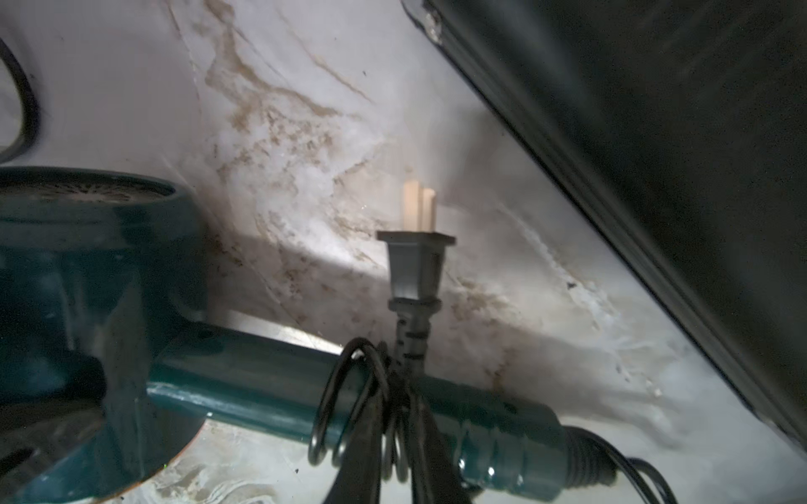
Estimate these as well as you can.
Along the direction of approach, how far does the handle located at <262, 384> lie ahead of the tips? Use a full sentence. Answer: Ignoring sideways offset, the handle located at <262, 384> is ahead of the fingertips along the approach axis by 0.5 inches.
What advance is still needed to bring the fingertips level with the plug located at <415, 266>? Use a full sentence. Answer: Depth-wise, along the approach, the plug located at <415, 266> lies in front of the fingers by 0.7 inches.
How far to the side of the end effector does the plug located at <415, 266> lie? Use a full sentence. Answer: The arm's lateral step to align the jaws with the plug located at <415, 266> is 0.2 inches right.
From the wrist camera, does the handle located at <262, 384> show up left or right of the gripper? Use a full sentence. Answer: To reach the handle located at <262, 384>, the hand has to go left.
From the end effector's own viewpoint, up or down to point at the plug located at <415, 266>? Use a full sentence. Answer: Per the wrist feed, pointing the jaws at the plug located at <415, 266> needs a move up.
